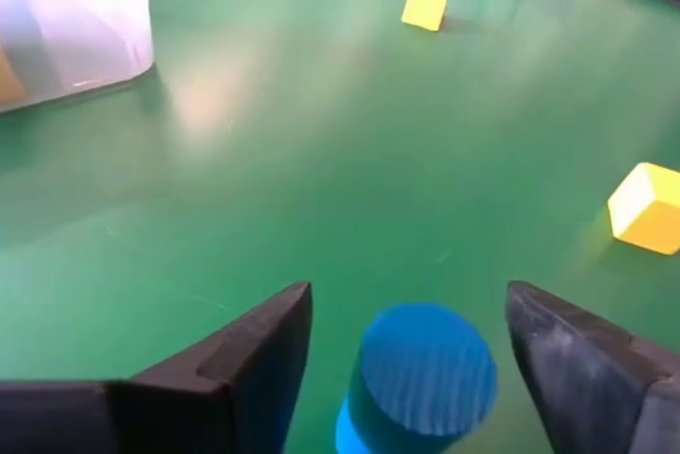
my fingertips and the blue block at pixel (x=419, y=377): how far apart? 3.4 cm.
